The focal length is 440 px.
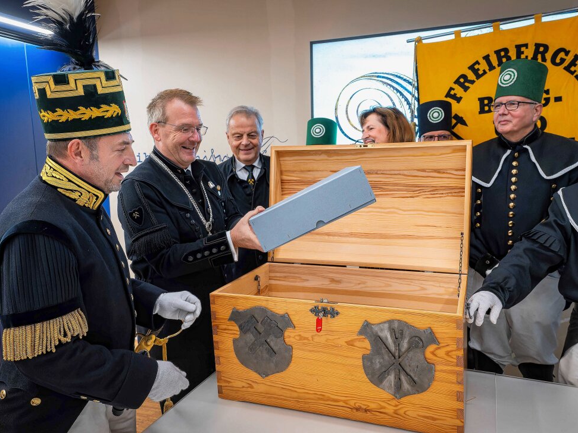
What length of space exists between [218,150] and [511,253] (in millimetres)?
2792

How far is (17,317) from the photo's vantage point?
2.94ft

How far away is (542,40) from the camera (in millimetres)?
2573

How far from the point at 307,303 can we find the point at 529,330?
1.32 m

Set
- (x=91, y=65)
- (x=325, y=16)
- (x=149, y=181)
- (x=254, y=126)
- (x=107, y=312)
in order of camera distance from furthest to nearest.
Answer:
(x=325, y=16), (x=254, y=126), (x=149, y=181), (x=91, y=65), (x=107, y=312)

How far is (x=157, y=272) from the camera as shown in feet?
5.23

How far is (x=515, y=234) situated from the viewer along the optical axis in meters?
2.01

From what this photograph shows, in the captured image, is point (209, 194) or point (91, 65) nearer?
point (91, 65)

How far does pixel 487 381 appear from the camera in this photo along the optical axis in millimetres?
1327

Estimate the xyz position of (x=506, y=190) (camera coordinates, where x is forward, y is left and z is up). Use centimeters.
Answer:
(206, -102, 12)

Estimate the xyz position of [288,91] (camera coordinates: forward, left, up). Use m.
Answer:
(3.50, 0.00, 0.99)

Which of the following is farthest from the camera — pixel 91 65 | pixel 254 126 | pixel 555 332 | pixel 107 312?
pixel 254 126

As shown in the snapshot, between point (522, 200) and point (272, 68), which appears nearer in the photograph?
point (522, 200)

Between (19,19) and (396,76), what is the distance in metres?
2.94

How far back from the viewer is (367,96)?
10.9ft

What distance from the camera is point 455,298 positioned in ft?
5.30

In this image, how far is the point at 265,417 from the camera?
4.00 ft

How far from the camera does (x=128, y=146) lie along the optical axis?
118cm

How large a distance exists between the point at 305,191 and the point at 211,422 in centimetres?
69

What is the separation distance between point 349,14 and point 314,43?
32 cm

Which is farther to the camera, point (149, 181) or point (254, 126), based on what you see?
point (254, 126)

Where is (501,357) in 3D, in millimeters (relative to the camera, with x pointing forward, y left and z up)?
(2104, -1021, -679)

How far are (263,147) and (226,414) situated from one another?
264cm
